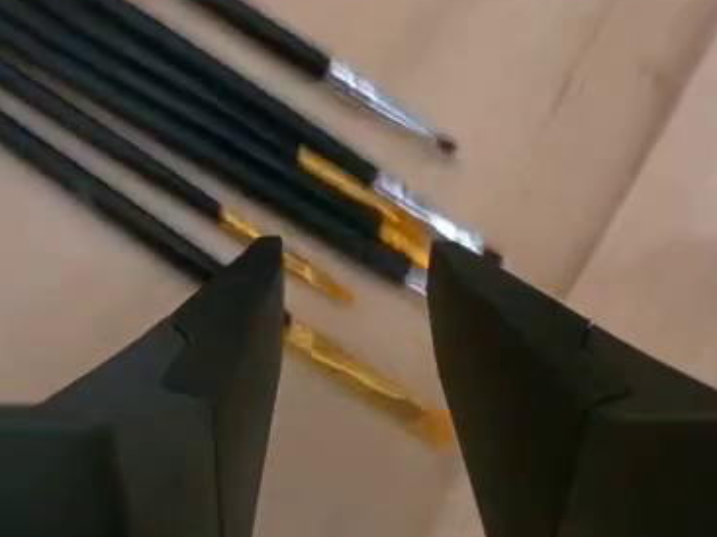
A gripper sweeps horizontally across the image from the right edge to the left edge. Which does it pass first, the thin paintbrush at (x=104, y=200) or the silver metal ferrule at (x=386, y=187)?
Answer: the silver metal ferrule
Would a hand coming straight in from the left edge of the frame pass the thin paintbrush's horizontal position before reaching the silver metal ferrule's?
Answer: yes
